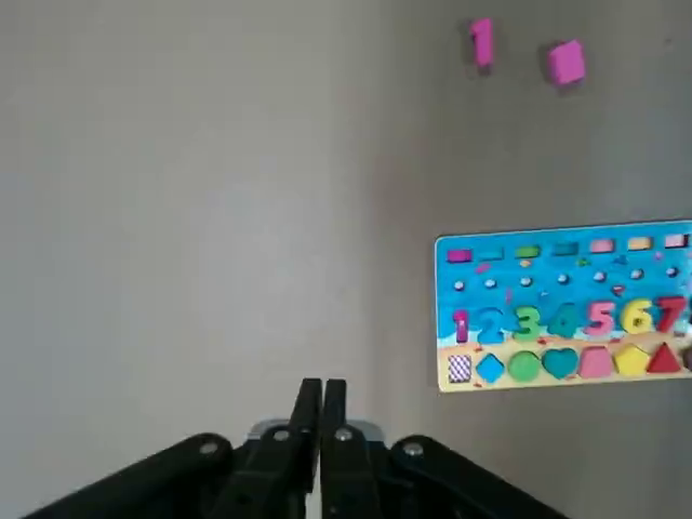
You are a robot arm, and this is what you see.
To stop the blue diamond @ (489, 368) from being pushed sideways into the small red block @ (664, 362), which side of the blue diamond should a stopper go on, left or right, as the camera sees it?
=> right
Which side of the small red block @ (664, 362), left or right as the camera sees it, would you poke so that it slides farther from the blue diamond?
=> left
